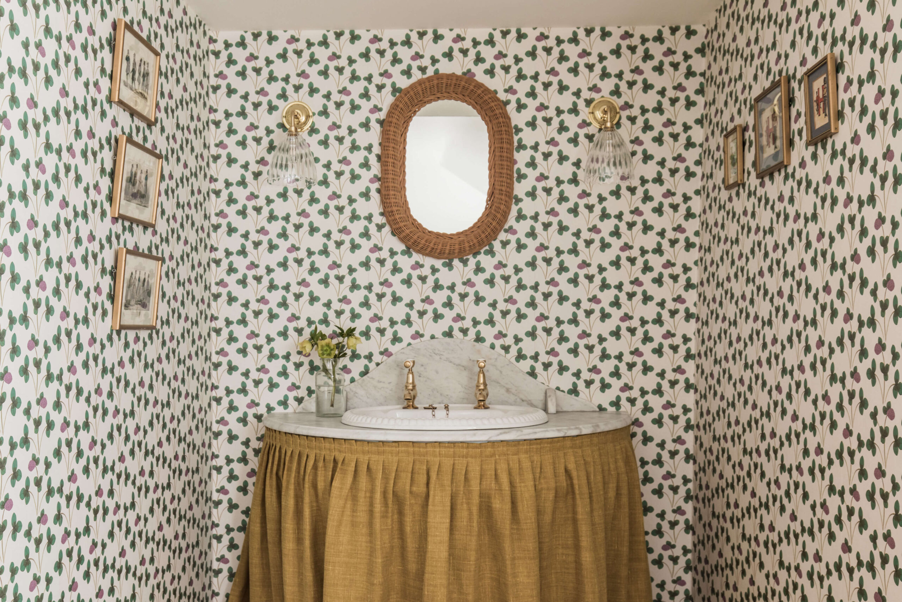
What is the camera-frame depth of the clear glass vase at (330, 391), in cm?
267.2
